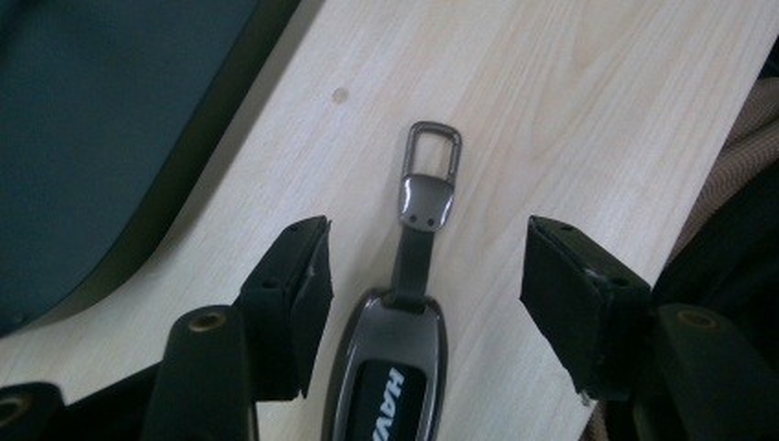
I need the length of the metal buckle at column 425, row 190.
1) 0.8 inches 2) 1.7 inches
2) 1.7 inches
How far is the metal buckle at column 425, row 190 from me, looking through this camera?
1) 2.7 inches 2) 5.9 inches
2) 5.9 inches
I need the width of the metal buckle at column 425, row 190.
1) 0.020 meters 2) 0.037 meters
1) 0.020 meters
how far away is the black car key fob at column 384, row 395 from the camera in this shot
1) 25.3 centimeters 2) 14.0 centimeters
2) 14.0 centimeters
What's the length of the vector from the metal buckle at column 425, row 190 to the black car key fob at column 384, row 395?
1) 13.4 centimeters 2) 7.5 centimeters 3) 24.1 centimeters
2) 7.5 centimeters
